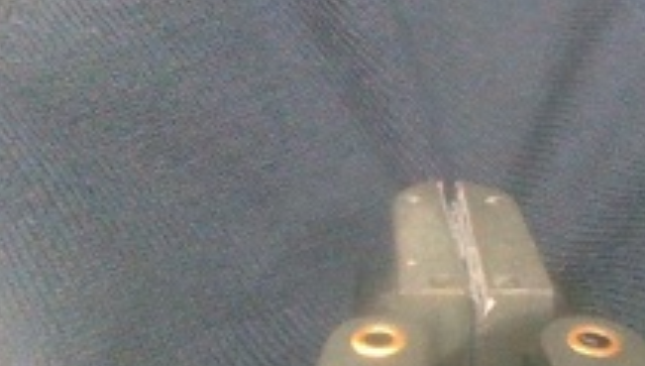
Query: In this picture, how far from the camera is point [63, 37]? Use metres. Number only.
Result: 0.117
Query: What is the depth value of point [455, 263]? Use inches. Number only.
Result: 3.4
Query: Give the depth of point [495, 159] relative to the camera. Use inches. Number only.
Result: 5.5
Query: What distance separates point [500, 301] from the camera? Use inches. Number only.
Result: 3.1
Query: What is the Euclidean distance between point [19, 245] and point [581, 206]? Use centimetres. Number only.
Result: 10.4
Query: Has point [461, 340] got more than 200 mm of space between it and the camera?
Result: No
